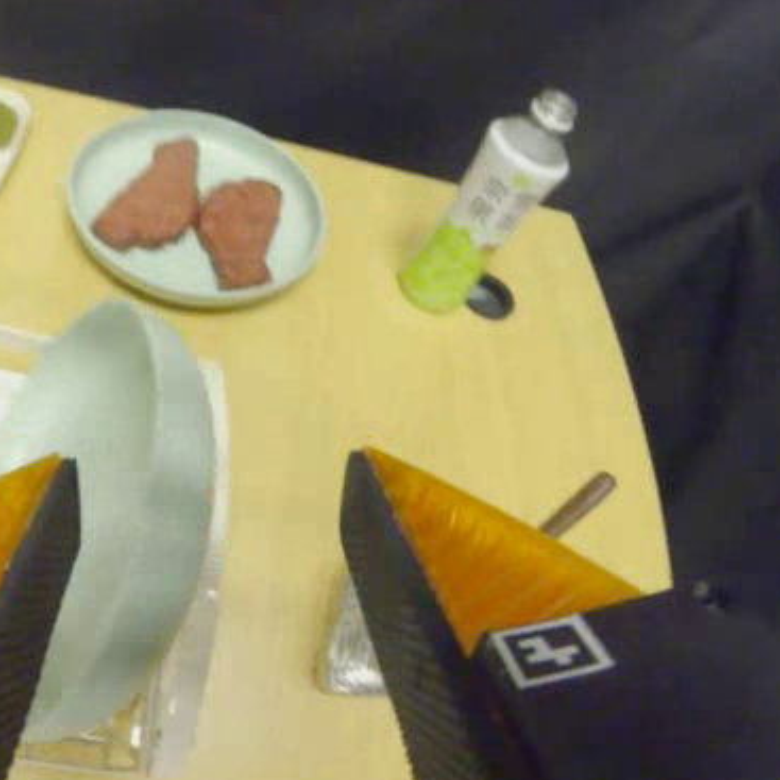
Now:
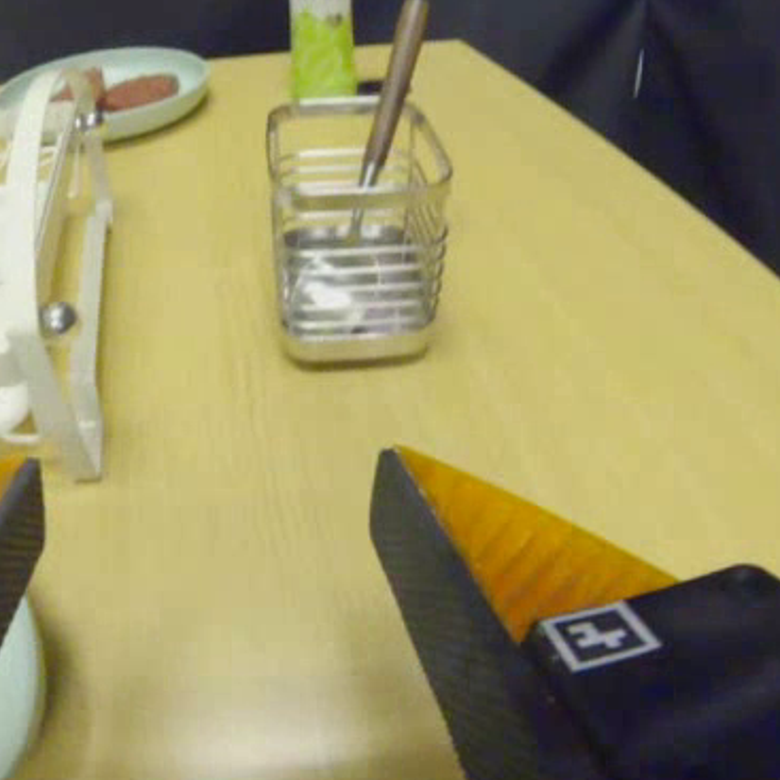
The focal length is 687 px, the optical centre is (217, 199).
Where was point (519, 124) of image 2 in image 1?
[592, 374]
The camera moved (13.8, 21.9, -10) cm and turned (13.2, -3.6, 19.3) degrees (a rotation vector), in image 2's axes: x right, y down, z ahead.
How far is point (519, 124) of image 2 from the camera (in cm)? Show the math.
In image 1: (592, 374)
Lens distortion: too large to triangulate
Estimated depth ≈ 51.8 cm
